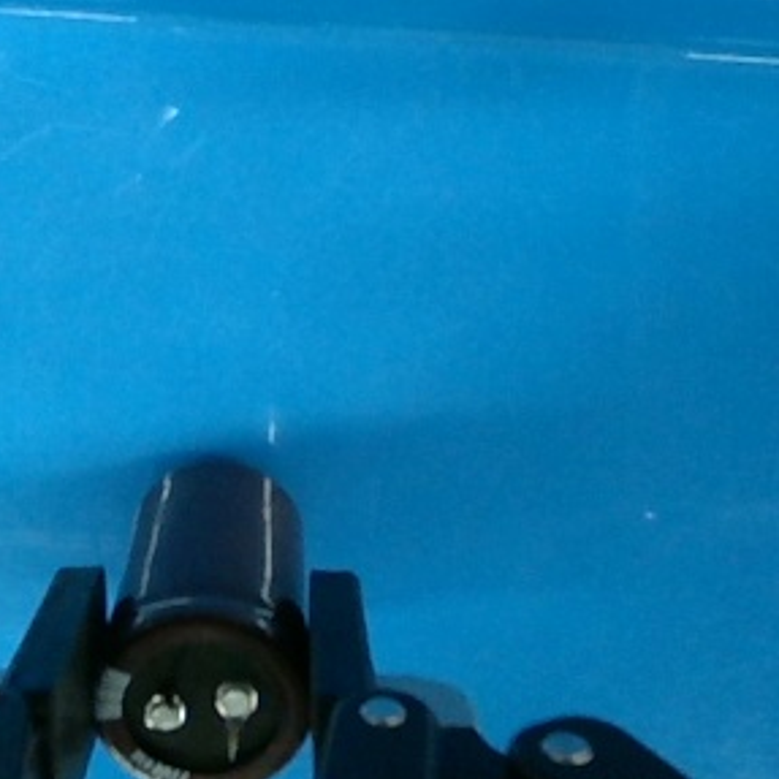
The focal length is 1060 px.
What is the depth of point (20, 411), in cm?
18.6
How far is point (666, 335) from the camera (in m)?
0.18
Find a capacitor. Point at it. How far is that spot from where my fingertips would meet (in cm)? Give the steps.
Where the fingertips would meet: pixel (203, 670), depth ~ 16.4 cm
Capacitor: pixel (202, 688), depth ~ 14.0 cm
Forward = object depth - fingertip depth = 14.0 - 16.4 = -2.4 cm
Right of the fingertips ~ 0.1 cm
Down from the fingertips ~ -0.7 cm
Distance = sqrt(forward**2 + right**2 + down**2) = sqrt((-2.4)**2 + 0.1**2 + (-0.7)**2) = 2.5 cm
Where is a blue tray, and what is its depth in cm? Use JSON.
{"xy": [636, 240], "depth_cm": 17.5}
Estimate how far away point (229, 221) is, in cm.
17.5
